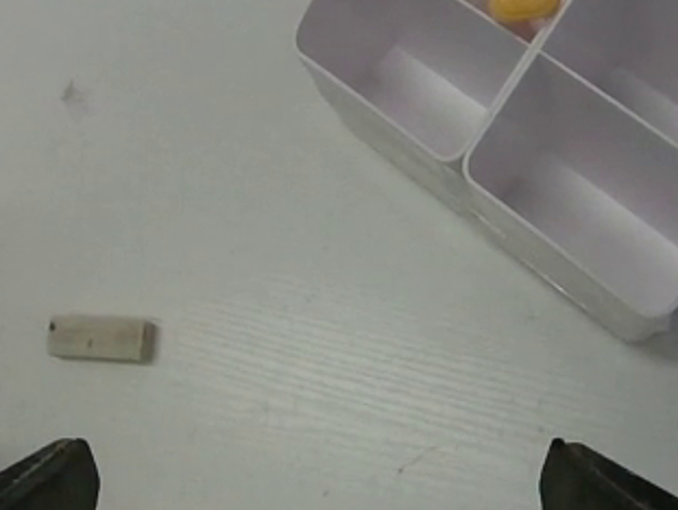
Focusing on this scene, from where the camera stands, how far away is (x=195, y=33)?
0.467 meters

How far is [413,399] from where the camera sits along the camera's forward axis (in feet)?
1.254

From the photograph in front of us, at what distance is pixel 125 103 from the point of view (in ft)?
1.528

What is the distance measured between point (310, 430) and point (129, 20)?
0.249 meters

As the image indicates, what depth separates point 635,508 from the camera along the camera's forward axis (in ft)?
0.337

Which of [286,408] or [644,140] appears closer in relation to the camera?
[644,140]

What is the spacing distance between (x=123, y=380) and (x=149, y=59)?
0.174 metres

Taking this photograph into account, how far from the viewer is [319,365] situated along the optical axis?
398mm

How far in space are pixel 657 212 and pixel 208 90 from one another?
0.759 feet

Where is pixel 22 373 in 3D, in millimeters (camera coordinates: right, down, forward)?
(-164, 61, 436)

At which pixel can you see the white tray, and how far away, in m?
(561, 264), 0.329 m

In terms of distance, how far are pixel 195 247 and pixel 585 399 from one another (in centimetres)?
20.0

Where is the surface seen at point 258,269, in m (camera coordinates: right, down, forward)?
(-0.039, 0.007, 0.419)

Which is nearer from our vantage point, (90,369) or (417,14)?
(417,14)

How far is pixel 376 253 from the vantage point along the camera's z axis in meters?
0.406

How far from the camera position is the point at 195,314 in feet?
1.381

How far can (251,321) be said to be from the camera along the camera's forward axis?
41.2 centimetres

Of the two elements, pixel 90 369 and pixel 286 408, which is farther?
pixel 90 369
